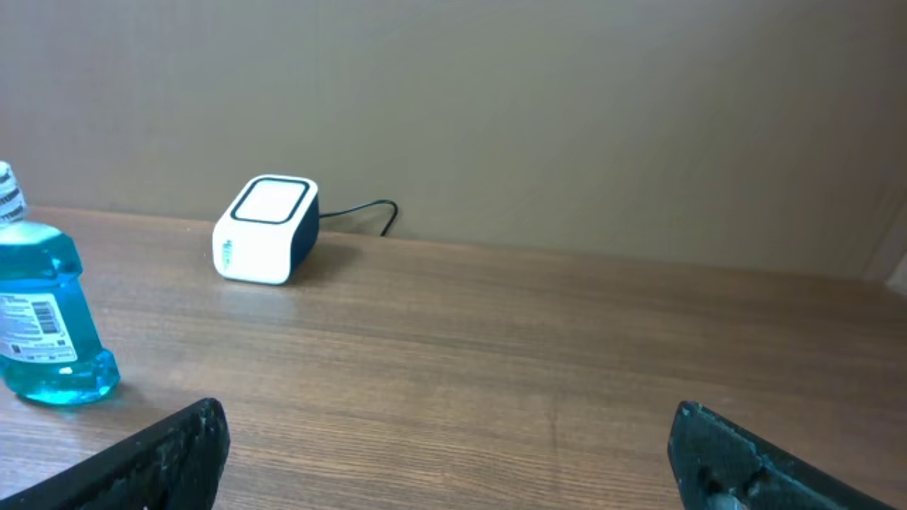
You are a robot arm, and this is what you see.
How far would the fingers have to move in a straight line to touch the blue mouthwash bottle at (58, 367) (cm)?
35.8 cm
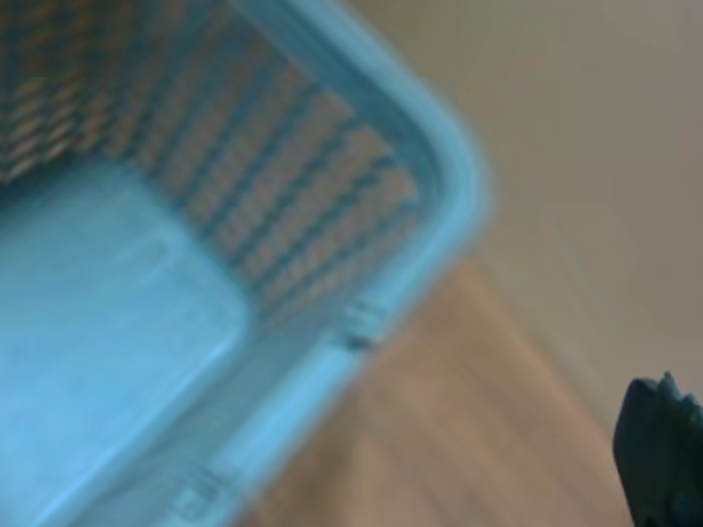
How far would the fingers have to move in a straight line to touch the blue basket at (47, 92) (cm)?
44.0 cm
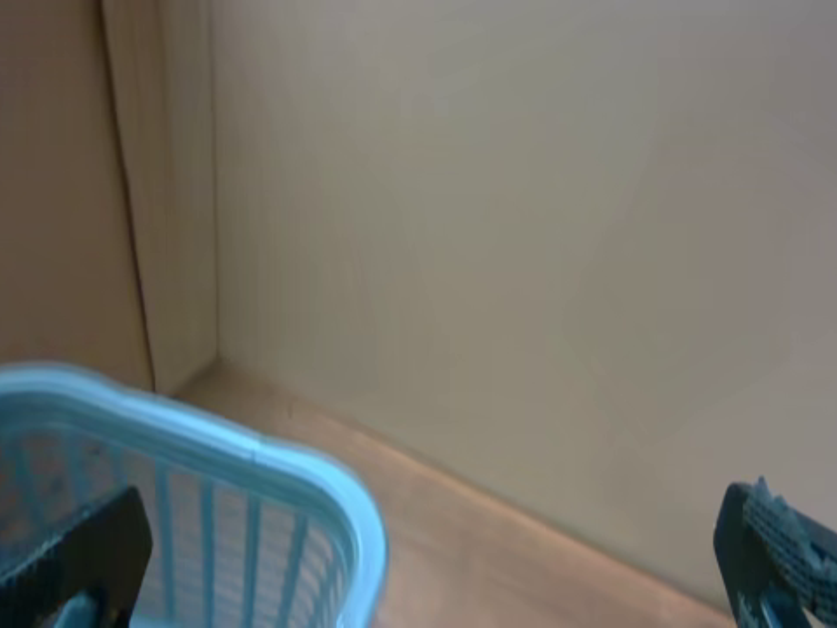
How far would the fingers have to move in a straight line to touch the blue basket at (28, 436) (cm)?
41.4 cm
